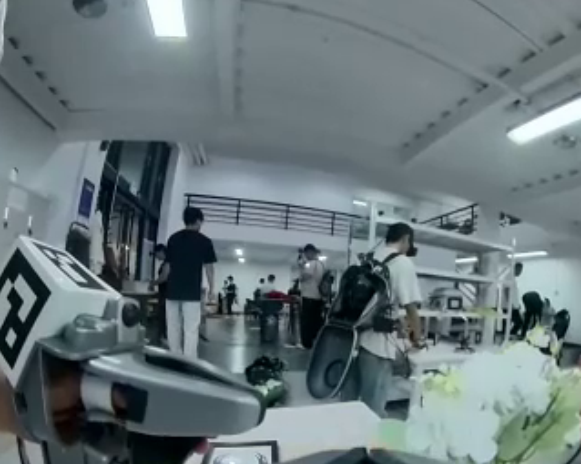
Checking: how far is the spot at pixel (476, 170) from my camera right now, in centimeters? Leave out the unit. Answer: 328.0
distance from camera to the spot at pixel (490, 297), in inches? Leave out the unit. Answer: 113.5
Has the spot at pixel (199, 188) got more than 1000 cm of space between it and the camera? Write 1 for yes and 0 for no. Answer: 0
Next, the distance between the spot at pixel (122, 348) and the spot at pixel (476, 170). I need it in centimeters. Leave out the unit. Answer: 416.4
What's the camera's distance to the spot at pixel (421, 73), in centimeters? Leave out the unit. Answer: 209.2
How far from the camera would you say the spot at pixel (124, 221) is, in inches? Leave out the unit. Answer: 213.4
